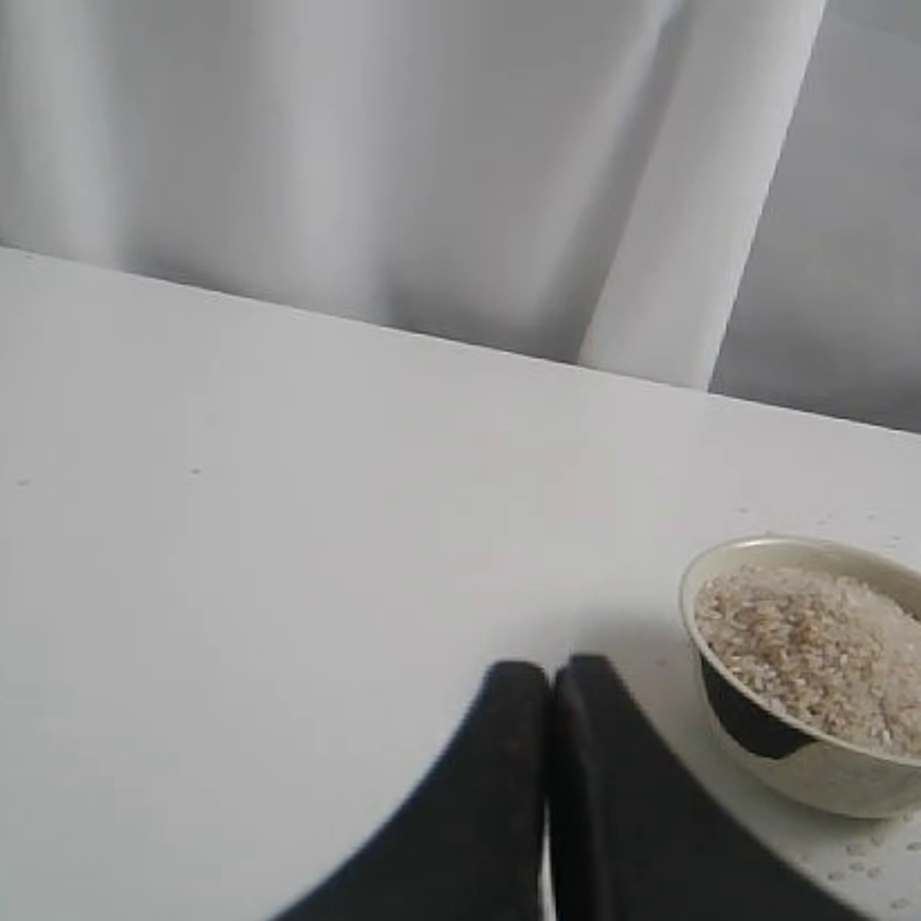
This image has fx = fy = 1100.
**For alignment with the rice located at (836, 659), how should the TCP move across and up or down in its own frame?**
right by 4.1 in / down by 4.9 in

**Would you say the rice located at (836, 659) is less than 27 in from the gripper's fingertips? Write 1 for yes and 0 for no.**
1

